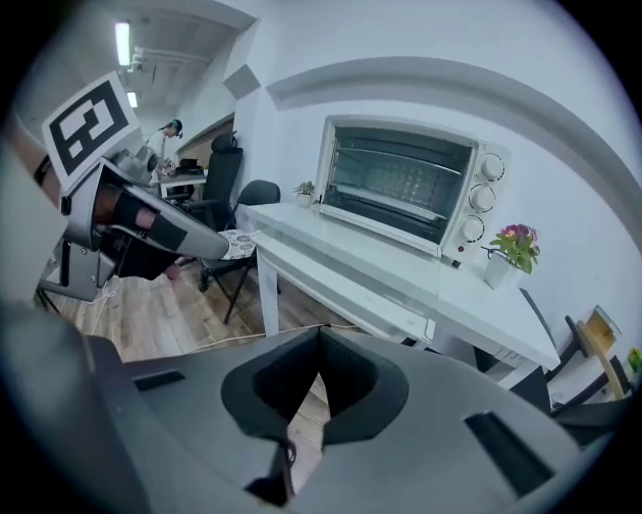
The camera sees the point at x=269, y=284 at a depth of 0.577m.
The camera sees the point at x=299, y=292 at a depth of 1.224m.
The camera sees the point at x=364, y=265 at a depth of 0.251m.
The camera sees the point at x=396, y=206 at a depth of 0.327m.
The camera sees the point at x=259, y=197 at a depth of 0.879m.
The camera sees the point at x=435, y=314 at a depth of 0.198m.
